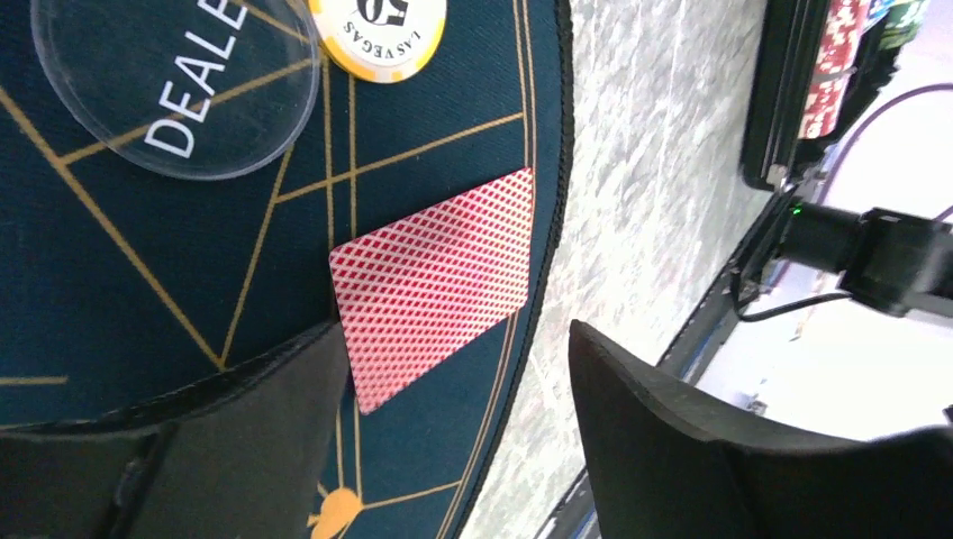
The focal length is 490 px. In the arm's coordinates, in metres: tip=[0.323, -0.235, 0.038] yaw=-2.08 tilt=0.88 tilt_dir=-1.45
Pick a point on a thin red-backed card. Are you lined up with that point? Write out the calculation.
Thin red-backed card: at (428, 275)
Going straight down, the gripper lands at: (410, 303)
Gap right in the picture ≈ 0.008 m
Gap up in the picture ≈ 0.008 m
Picture right, in the arm's axes = (cos(yaw), sin(yaw)) = (cos(-2.08), sin(-2.08)) = (-0.487, -0.873)
Picture up, in the arm's axes = (-sin(yaw), cos(yaw)) = (0.873, -0.487)
Move = gap right * picture right + gap up * picture up = 0.008 * (-0.487, -0.873) + 0.008 * (0.873, -0.487) = (0.003, -0.011) m
Target = tip + move = (0.323, -0.235) + (0.003, -0.011) = (0.326, -0.246) m
Length of the move = sqrt(0.003^2 + (-0.011)^2) = 0.011 m
Lined up (within 0.02 m)? 0.011 < 0.02, so yes
